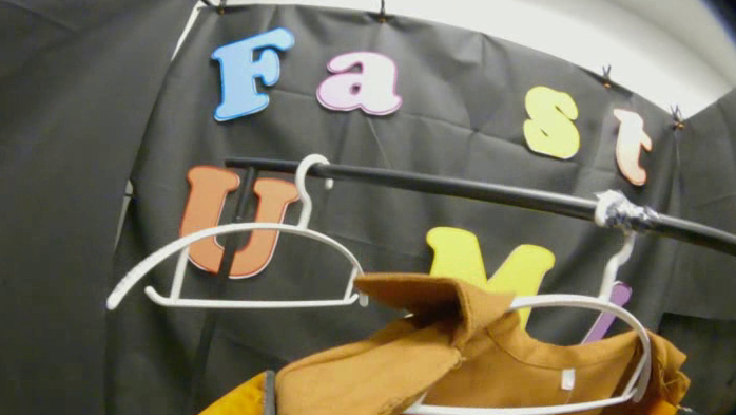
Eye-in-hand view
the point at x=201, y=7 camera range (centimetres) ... 91.3
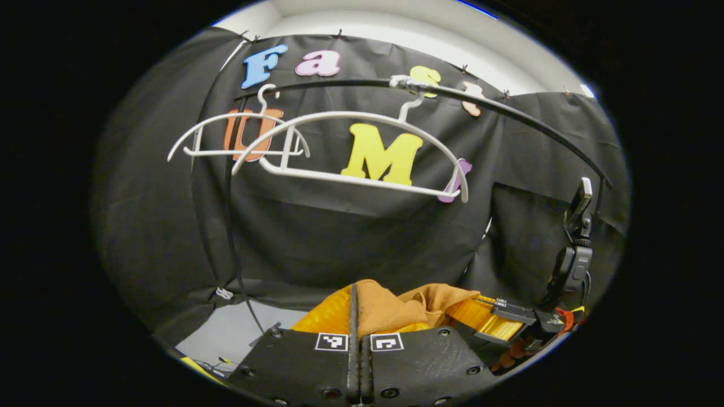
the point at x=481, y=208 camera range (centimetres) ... 81.4
